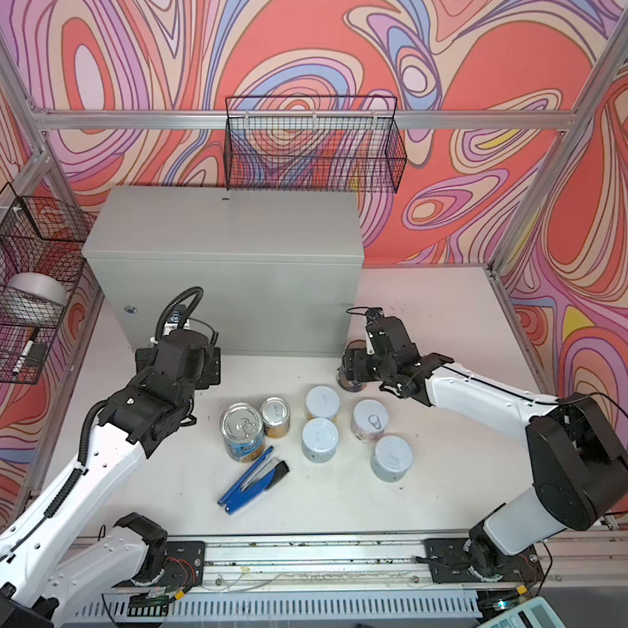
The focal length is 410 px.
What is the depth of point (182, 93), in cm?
90.6
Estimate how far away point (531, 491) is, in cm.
53.3
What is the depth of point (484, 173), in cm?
107.0
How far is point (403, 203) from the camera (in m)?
1.135
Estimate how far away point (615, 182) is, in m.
0.840
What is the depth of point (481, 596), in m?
0.720
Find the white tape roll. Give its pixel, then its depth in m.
(27, 296), 0.703 m
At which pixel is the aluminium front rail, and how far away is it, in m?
(254, 582), 0.734 m
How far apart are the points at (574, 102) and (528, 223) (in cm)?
31.4
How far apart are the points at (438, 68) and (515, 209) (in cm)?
47.3
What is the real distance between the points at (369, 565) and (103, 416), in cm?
56.5
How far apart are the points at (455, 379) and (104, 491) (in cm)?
48.8
